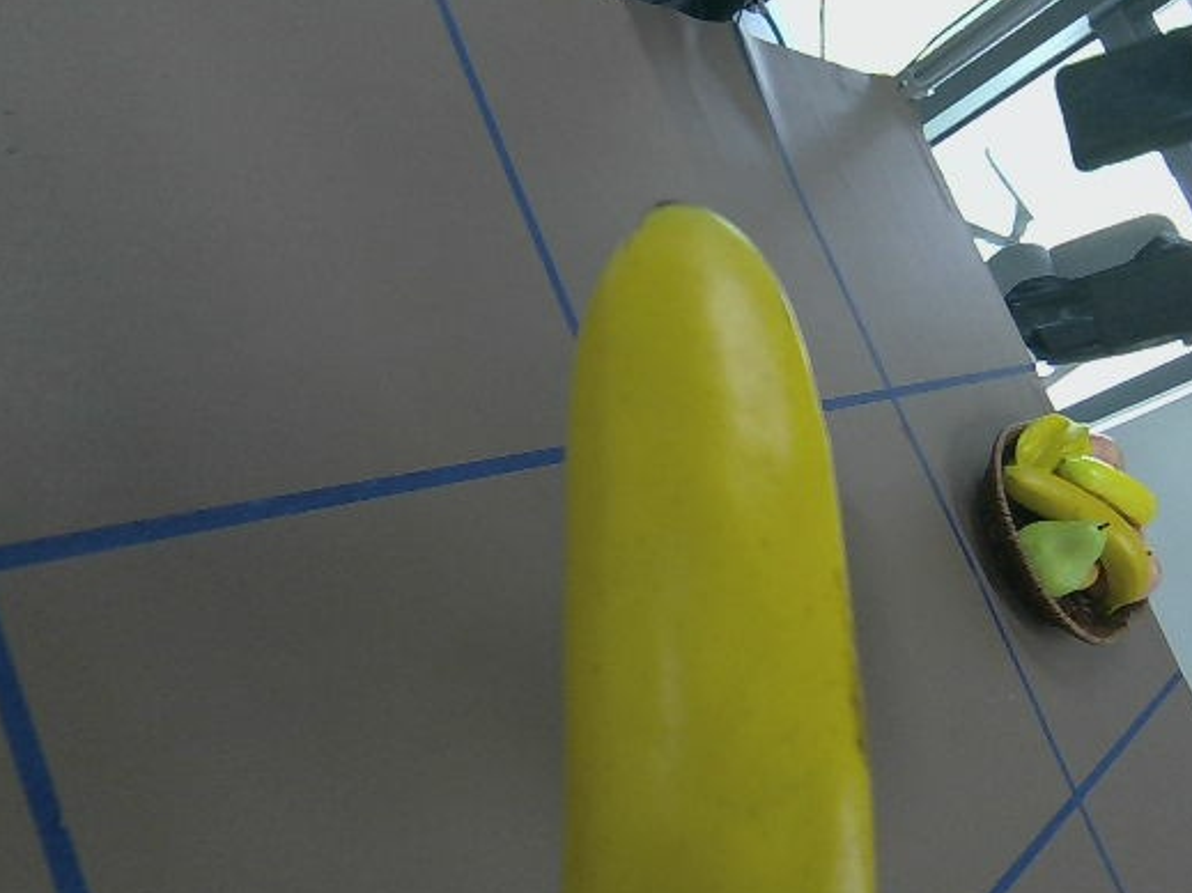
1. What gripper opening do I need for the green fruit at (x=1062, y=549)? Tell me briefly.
Close to 2.6 inches.
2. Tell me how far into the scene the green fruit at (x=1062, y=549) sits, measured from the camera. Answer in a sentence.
The green fruit at (x=1062, y=549) sits about 38.0 inches away.
